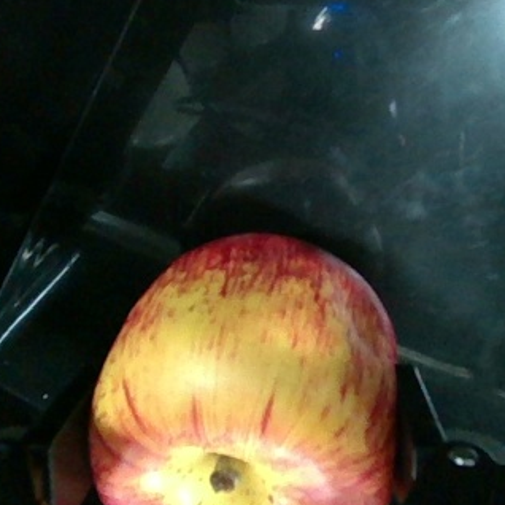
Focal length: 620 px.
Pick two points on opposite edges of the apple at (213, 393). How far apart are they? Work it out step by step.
Physical size ≈ 6.6 cm
Opposite edges: (94, 393), (396, 393)
Size in the image = 396 - 94 = 302 px
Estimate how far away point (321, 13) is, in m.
0.157
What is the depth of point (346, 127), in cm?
16.6
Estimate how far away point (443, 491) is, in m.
0.102
